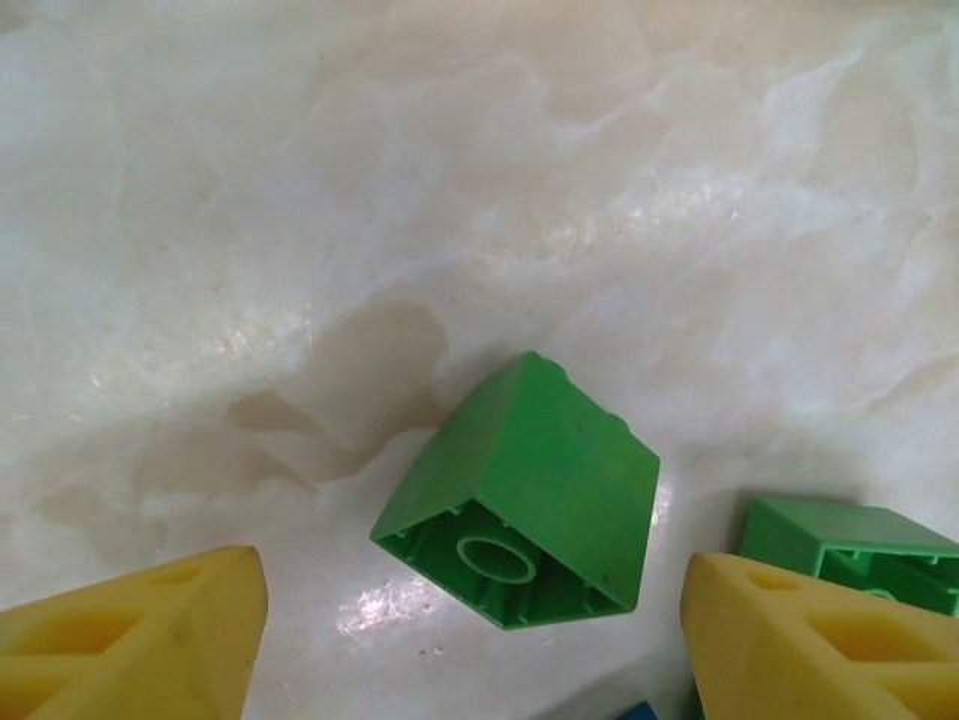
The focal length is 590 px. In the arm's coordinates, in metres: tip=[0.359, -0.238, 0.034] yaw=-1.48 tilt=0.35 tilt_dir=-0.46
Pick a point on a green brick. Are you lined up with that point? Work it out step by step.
Green brick: at (520, 510)
Going straight down, the gripper lands at: (472, 575)
Offset right in the picture ~ 0.003 m
Offset up in the picture ~ 0.016 m
Picture right, in the arm's axes = (cos(yaw), sin(yaw)) = (cos(-1.48), sin(-1.48)) = (0.091, -0.996)
Picture up, in the arm's axes = (-sin(yaw), cos(yaw)) = (0.996, 0.091)
Move = offset right * picture right + offset up * picture up = 0.003 * (0.091, -0.996) + 0.016 * (0.996, 0.091) = (0.016, -0.002) m
Goal = tip + move = (0.359, -0.238) + (0.016, -0.002) = (0.375, -0.240) m
Length of the move = sqrt(0.016**2 + (-0.002)**2) = 0.016 m
Lined up (within 0.02 m)? 0.016 < 0.02, so yes
